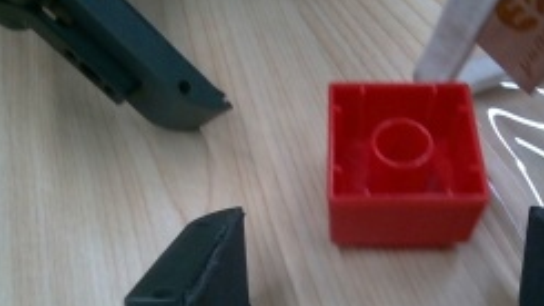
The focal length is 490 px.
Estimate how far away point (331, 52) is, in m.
0.148
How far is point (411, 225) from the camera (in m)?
0.101
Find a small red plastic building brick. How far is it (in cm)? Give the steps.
Position in the image: (407, 182)
Opposite edges: (407, 85), (407, 245)
Span in the image = 245 - 85 = 160 px
Real span ≈ 3.5 cm
Depth = focal length * real span / span in the image = 490 * 3.5 / 160 = 10.7 cm
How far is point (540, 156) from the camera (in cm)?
12.6
